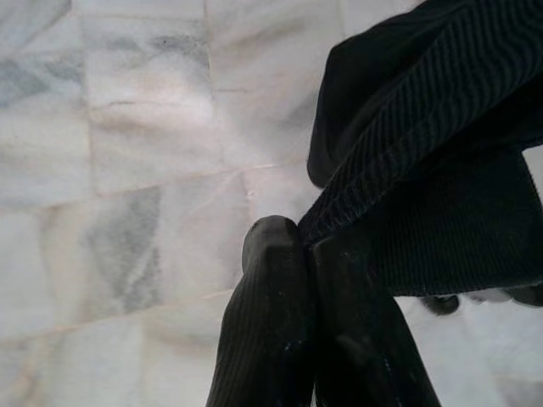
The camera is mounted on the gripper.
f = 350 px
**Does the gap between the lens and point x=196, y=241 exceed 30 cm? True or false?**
true

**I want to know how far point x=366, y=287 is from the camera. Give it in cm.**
6.3 cm

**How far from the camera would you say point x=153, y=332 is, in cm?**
66.1 cm

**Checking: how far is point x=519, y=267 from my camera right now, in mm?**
94 mm

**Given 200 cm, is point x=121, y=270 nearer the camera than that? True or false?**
true

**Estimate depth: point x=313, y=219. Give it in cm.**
8.1 cm

